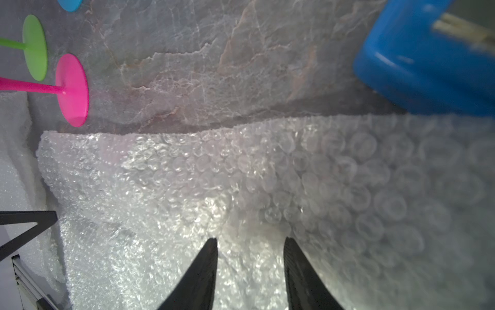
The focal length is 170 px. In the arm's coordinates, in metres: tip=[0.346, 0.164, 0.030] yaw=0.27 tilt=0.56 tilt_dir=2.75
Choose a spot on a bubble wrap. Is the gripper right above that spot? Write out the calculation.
Bubble wrap: pixel (377, 188)
Going straight down, the gripper lands at: (262, 231)
Offset right in the image ≈ 0.057 m
Offset up in the image ≈ 0.036 m
Image right, in the arm's axes = (cos(yaw), sin(yaw)) = (cos(0.27), sin(0.27)) = (0.964, 0.267)
Image up, in the arm's axes = (-sin(yaw), cos(yaw)) = (-0.267, 0.964)
Move = offset right * image right + offset up * image up = 0.057 * (0.964, 0.267) + 0.036 * (-0.267, 0.964) = (0.045, 0.050) m
Target = tip + move = (0.346, 0.164) + (0.045, 0.050) = (0.391, 0.214) m
Length of the move = sqrt(0.045^2 + 0.050^2) = 0.067 m
Lined up (within 0.02 m)? 0.067 >= 0.02, so no
